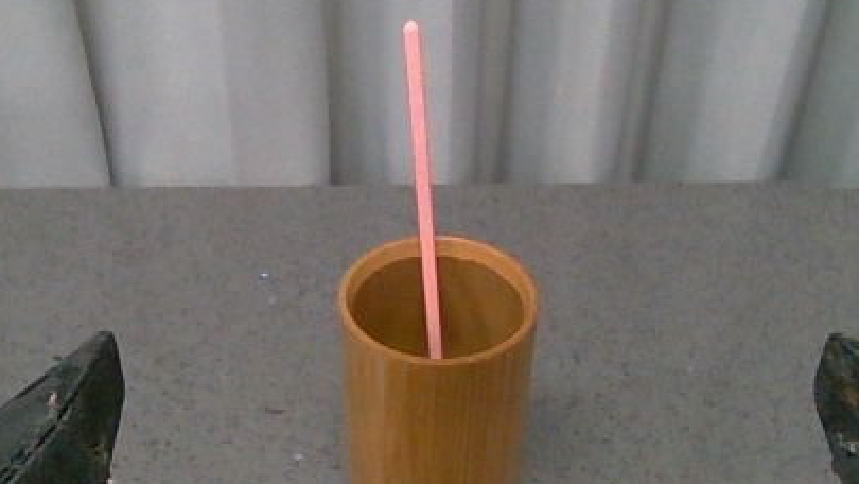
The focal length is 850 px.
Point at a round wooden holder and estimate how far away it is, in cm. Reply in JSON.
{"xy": [440, 442], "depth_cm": 34.1}
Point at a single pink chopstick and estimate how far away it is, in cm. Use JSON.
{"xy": [421, 187], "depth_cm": 37.7}
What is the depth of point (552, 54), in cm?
65.1
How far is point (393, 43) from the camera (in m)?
0.63
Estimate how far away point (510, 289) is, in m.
0.37
